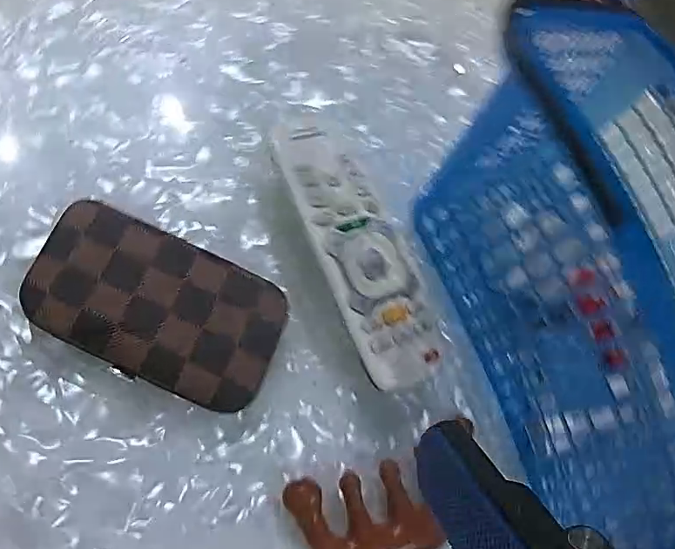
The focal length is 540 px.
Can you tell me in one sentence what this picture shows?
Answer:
A brown checkered case, a white remote control, a blue item with a see-through, patterned look and a brown object with finger-like prongs lie on a shiny, crinkled clear plastic surface, with part of a dark blue and black gripper at the bottom.
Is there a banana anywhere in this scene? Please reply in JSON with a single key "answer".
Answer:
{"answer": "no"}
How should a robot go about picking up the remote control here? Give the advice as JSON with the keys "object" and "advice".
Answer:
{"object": "white remote control", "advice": "Grip it gently across its narrow width near the middle, holding the side edges so the buttons are not pressed."}
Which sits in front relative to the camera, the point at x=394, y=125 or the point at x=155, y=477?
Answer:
the point at x=155, y=477
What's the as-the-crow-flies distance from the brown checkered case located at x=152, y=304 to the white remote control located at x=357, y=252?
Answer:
0.099 meters
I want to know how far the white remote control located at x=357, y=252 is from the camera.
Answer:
0.257 meters
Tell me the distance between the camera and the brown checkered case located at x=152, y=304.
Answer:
0.214 meters
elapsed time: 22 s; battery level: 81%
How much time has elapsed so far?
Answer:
22 seconds
